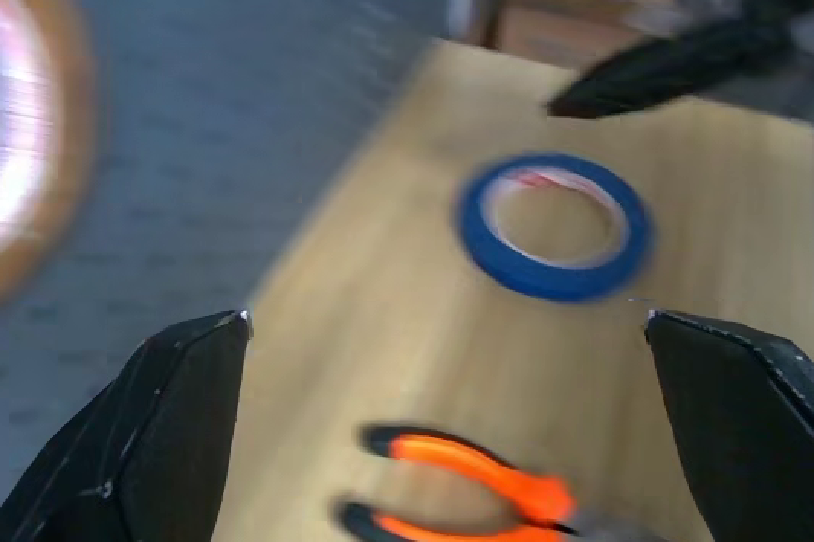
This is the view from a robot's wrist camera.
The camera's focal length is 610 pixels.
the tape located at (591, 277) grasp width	10.8cm
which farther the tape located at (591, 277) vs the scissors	the tape
